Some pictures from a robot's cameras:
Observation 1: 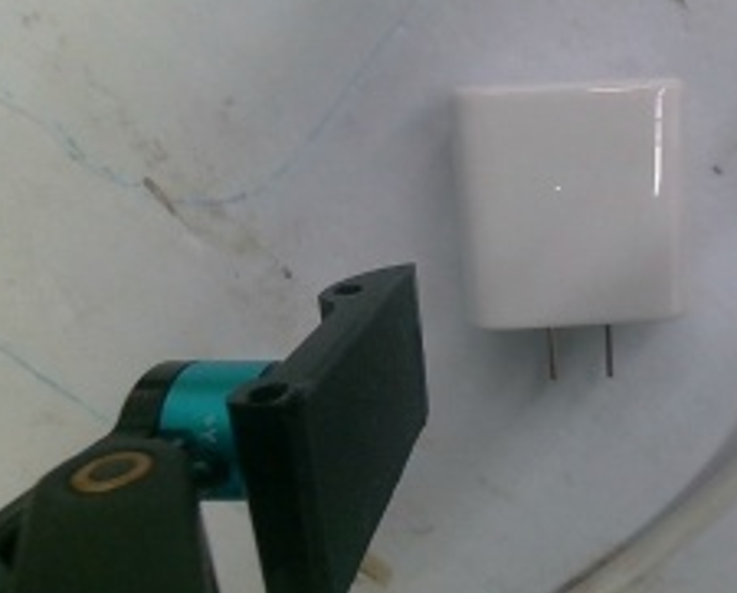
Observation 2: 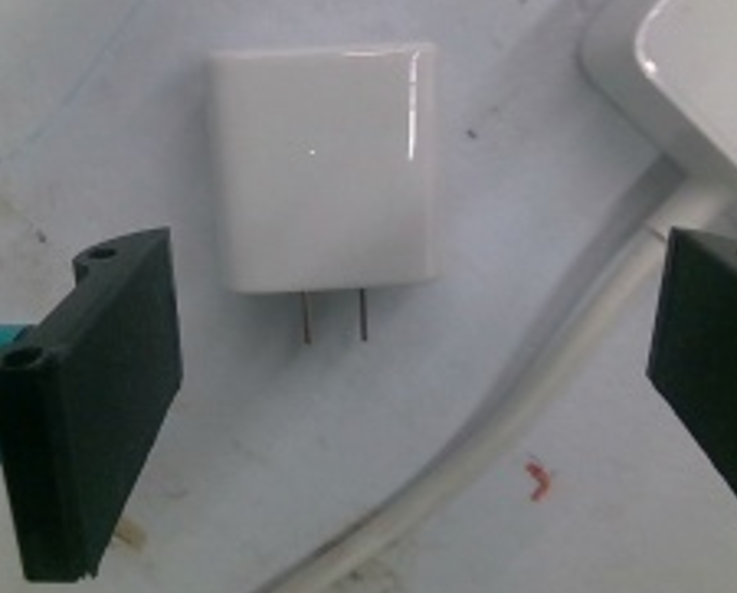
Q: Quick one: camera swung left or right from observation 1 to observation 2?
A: right
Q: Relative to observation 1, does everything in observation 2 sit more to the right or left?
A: left
